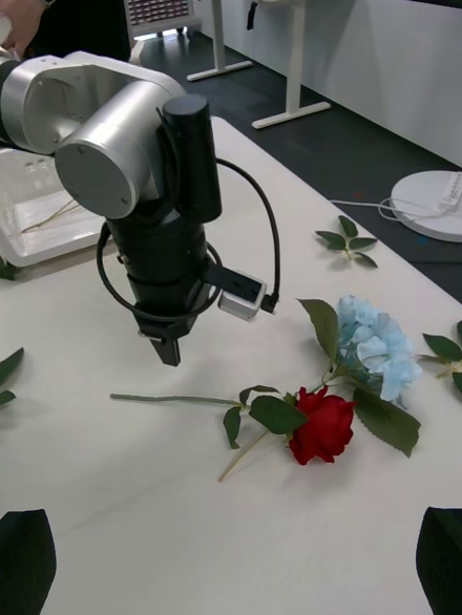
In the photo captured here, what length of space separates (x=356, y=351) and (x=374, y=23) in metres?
2.50

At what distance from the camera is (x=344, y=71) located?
2649 mm

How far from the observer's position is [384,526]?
1.392 ft

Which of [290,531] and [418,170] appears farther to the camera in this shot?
[418,170]

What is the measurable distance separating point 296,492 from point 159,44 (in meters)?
4.67

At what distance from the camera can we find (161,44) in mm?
4098

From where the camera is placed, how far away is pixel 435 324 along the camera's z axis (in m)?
0.60

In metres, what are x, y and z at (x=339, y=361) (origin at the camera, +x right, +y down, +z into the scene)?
(0.139, 0.070, 0.530)

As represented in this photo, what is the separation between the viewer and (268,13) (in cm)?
310.9

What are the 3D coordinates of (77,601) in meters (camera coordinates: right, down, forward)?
(-0.151, 0.290, 0.392)

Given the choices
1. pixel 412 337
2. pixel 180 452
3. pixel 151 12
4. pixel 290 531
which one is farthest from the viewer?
pixel 151 12

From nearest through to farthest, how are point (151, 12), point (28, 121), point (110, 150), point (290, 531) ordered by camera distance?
point (110, 150), point (28, 121), point (290, 531), point (151, 12)

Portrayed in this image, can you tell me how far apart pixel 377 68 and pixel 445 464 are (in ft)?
8.42

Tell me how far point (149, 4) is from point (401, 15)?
277.9 cm

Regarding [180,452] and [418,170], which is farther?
[418,170]

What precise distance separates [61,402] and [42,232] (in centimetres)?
40.2

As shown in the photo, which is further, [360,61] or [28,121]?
[360,61]

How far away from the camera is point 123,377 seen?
572mm

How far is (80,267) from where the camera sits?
74.3 centimetres

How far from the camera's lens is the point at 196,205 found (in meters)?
0.34

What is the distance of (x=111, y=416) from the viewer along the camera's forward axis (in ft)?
1.74

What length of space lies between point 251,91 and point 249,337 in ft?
9.94

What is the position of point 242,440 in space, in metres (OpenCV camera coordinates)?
(0.013, 0.162, 0.498)
